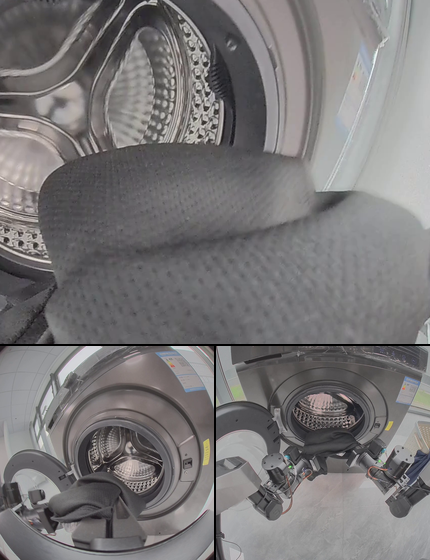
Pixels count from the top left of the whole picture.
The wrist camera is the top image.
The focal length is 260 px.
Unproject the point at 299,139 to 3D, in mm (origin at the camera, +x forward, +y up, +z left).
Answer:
(304, 34, -95)

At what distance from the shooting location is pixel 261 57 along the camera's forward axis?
0.215 meters

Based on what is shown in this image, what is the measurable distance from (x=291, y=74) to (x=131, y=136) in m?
0.329

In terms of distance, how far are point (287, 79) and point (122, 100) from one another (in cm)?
30.2

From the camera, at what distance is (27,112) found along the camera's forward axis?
1.086 ft

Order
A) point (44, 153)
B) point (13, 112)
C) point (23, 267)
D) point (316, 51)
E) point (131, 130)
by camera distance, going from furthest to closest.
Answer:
point (131, 130) → point (44, 153) → point (13, 112) → point (316, 51) → point (23, 267)

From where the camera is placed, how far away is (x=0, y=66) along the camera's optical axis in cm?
27.9

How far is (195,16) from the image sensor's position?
0.687ft

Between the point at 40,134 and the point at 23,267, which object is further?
the point at 40,134

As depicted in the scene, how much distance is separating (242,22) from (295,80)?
9.8 cm

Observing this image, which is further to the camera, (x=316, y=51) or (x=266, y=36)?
(x=316, y=51)

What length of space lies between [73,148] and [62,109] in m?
0.076

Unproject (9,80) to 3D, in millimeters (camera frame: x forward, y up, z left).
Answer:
(294, 140, 300)

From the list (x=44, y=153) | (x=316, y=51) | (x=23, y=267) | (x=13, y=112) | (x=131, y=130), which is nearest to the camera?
(x=23, y=267)

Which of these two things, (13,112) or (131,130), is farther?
(131,130)

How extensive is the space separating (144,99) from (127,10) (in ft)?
0.549

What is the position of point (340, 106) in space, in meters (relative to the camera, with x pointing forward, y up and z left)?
(0.330, 0.076, -0.160)

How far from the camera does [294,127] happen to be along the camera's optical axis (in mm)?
290

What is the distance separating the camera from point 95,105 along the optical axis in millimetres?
400

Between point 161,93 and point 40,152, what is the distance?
25.2 cm

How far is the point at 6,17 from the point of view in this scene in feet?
0.867

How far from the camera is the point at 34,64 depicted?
31.1cm

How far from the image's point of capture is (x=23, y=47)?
0.294 m
